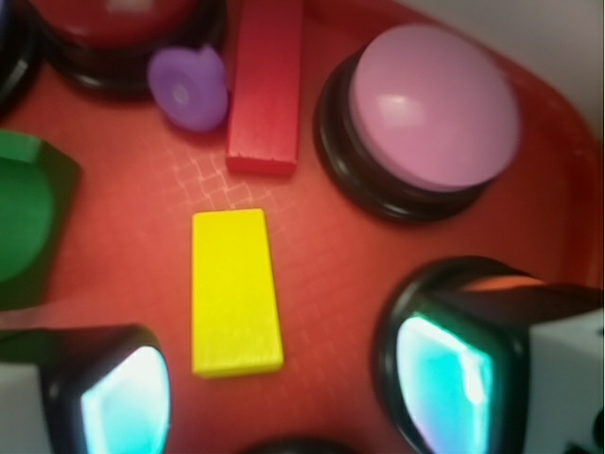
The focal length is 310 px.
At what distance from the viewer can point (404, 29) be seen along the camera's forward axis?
117mm

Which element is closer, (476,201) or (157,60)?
(157,60)

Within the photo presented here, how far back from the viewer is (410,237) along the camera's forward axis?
0.138 m

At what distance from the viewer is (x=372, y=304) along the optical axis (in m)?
0.131

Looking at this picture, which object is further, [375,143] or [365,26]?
[365,26]

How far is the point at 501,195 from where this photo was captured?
147mm

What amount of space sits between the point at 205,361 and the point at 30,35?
15.8 cm

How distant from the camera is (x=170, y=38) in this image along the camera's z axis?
0.380ft

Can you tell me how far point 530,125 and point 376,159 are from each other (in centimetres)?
10.5

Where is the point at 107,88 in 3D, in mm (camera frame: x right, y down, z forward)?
(-76, -61, 127)

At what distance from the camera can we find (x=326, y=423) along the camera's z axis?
122mm

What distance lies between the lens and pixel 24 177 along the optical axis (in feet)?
0.339

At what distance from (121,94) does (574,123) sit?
0.220m

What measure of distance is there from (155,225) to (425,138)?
11.0 centimetres

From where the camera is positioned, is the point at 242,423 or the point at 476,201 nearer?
the point at 242,423

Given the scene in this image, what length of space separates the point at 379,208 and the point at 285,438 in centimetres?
9.9

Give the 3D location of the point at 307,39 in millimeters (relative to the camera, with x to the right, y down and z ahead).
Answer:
(10, -93, 147)

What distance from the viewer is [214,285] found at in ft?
0.359

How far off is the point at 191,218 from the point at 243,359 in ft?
0.200

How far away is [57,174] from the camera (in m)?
0.111

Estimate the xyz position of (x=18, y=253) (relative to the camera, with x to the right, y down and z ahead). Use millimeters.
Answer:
(-97, 8, 105)
